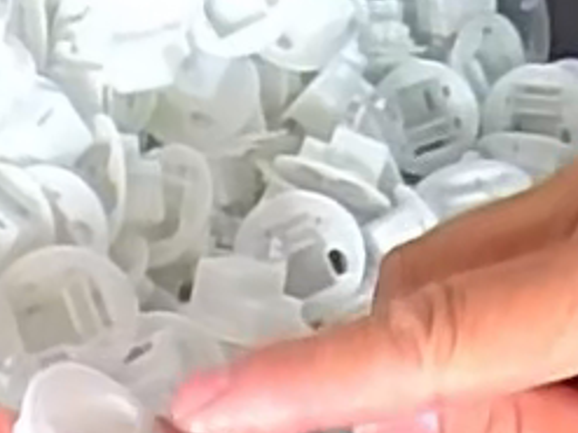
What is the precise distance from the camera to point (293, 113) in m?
0.411

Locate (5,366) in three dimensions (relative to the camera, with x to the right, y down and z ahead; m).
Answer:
(-0.062, 0.033, 0.325)

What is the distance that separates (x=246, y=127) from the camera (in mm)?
399

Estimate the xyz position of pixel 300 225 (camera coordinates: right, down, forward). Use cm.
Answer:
(0.3, 0.2, 37.6)

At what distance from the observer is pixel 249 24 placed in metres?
0.389

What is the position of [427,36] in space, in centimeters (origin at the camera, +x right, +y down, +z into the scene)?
(4.2, -5.5, 44.8)

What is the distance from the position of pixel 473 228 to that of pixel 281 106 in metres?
0.176

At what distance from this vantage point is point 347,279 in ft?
1.230

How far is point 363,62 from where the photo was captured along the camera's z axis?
1.342 ft

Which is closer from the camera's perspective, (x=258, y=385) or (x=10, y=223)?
(x=258, y=385)

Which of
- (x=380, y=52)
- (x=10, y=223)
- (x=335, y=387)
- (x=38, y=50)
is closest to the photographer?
(x=335, y=387)

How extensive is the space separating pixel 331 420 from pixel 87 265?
0.120 metres

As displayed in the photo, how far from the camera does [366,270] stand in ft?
1.229

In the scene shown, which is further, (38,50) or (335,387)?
(38,50)

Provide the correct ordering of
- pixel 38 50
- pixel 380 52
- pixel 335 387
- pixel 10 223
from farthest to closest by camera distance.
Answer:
pixel 380 52 → pixel 38 50 → pixel 10 223 → pixel 335 387

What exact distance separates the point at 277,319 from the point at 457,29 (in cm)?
13.5

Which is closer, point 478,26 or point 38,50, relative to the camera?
point 38,50

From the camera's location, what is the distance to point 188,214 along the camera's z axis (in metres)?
0.369

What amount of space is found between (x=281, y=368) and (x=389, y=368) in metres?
0.018

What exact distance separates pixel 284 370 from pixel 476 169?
0.575 feet

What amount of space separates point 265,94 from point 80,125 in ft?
0.235

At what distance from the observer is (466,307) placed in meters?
0.227

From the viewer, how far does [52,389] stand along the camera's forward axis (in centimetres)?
23.0
